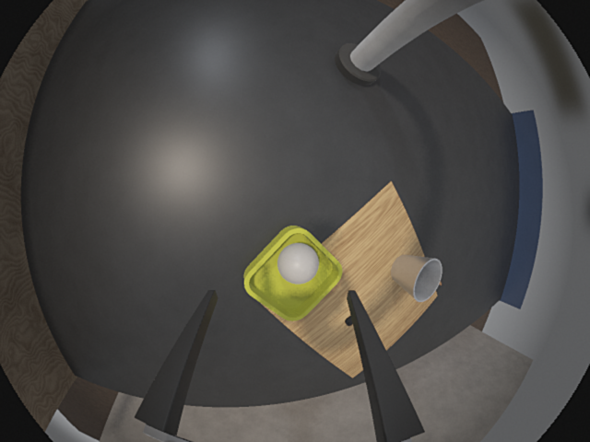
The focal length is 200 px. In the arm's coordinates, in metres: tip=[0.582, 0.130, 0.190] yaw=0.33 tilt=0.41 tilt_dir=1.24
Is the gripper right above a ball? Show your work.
Ball: at (298, 263)
Where the gripper would land: (259, 242)
Error right in the picture ≈ 0.042 m
Error up in the picture ≈ -0.016 m
Picture right, in the arm's axes = (cos(yaw), sin(yaw)) = (cos(0.33), sin(0.33)) = (0.946, 0.324)
Picture up, in the arm's axes = (-sin(yaw), cos(yaw)) = (-0.324, 0.946)
Move = error right × picture right + error up × picture up = 0.042 × (0.946, 0.324) + (-0.016) × (-0.324, 0.946) = (0.045, -0.002) m
Target = tip + move = (0.582, 0.130) + (0.045, -0.002) = (0.627, 0.128) m
Distance to move = √(0.045² + (-0.002)²) = 0.045 m
Lined up (within 0.02 m)? 0.045 ≥ 0.02, so no
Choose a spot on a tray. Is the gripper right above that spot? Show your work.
Tray: at (284, 292)
Where the gripper would land: (259, 242)
Error right in the picture ≈ 0.034 m
Error up in the picture ≈ -0.083 m
Picture right, in the arm's axes = (cos(yaw), sin(yaw)) = (cos(0.33), sin(0.33)) = (0.946, 0.324)
Picture up, in the arm's axes = (-sin(yaw), cos(yaw)) = (-0.324, 0.946)
Move = error right × picture right + error up × picture up = 0.034 × (0.946, 0.324) + (-0.083) × (-0.324, 0.946) = (0.059, -0.068) m
Target = tip + move = (0.582, 0.130) + (0.059, -0.068) = (0.641, 0.062) m
Distance to move = √(0.059² + (-0.068)²) = 0.090 m
Lined up (within 0.02 m)? 0.090 ≥ 0.02, so no
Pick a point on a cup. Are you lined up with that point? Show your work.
Cup: at (409, 272)
Where the gripper would land: (259, 242)
Error right in the picture ≈ 0.242 m
Error up in the picture ≈ -0.062 m
Picture right, in the arm's axes = (cos(yaw), sin(yaw)) = (cos(0.33), sin(0.33)) = (0.946, 0.324)
Picture up, in the arm's axes = (-sin(yaw), cos(yaw)) = (-0.324, 0.946)
Move = error right × picture right + error up × picture up = 0.242 × (0.946, 0.324) + (-0.062) × (-0.324, 0.946) = (0.249, 0.020) m
Target = tip + move = (0.582, 0.130) + (0.249, 0.020) = (0.831, 0.150) m
Distance to move = √(0.249² + 0.020²) = 0.250 m
Lined up (within 0.02 m)? 0.250 ≥ 0.02, so no
